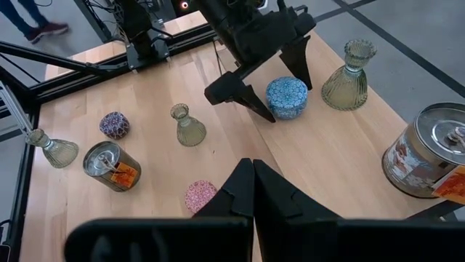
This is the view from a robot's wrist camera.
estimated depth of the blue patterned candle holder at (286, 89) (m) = 0.350
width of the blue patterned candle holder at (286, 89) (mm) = 57
